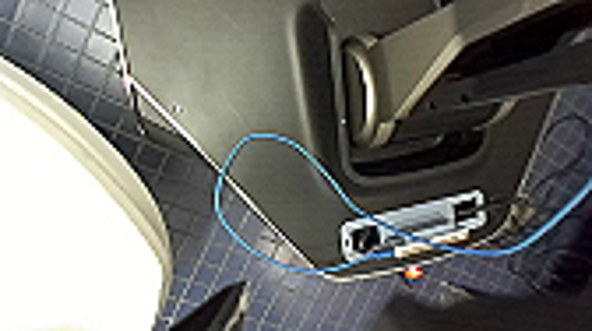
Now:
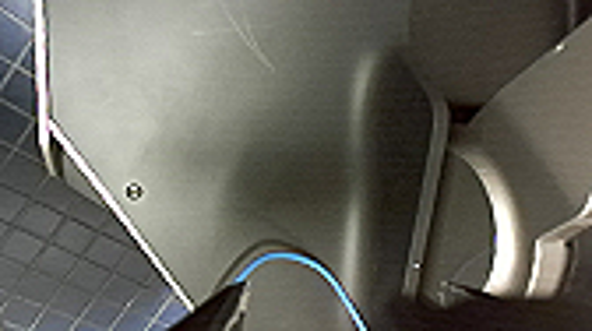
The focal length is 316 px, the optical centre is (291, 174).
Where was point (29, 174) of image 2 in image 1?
hidden
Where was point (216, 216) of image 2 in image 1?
[225, 117]
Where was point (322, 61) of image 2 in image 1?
[267, 20]
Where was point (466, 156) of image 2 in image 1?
[350, 50]
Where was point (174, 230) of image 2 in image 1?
[204, 128]
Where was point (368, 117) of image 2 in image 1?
[300, 47]
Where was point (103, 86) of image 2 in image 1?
[153, 54]
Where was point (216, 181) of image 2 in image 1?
[222, 97]
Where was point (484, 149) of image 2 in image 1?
[357, 44]
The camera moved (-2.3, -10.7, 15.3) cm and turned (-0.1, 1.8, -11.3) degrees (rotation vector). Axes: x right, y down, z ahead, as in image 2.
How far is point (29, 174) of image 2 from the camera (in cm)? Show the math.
In image 1: hidden, so can't triangulate
Depth ≈ 44.6 cm
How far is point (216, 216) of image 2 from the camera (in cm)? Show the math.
In image 1: (225, 117)
Lens distortion: small
Corrected for the turn = (225, 117) rotated by (0.1, -1.8, 11.3) degrees = (227, 103)
Shift in y = 103 - 216 = -113 px
Pixels from centre = 103 - 174 = -71 px
Depth = (focal length * move down - pixels from centre * move ahead) / shift = (316 * (-10.7) - (-71) * 15.3) / (-113) = (-3381.2 - (-1086.3)) / (-113) = -2294.9 / (-113) = 20.3 cm
